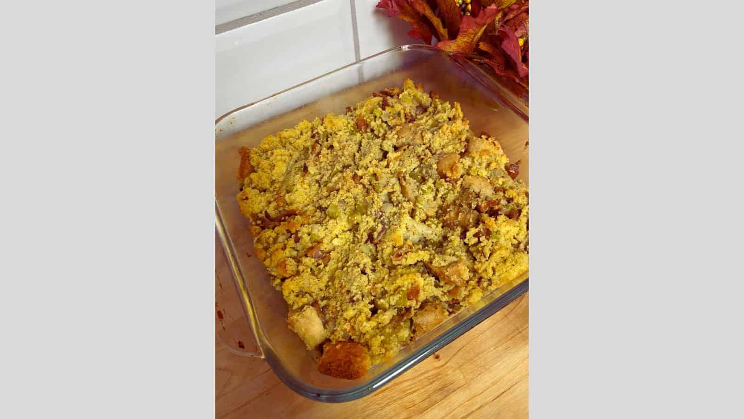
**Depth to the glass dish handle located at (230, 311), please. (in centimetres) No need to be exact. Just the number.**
40

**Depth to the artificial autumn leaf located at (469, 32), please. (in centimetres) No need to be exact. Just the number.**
48

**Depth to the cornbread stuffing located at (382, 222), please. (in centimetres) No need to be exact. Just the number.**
42

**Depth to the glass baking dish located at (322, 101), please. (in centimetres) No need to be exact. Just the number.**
50

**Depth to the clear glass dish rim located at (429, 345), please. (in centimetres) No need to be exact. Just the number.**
37

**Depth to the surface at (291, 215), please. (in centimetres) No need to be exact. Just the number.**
43

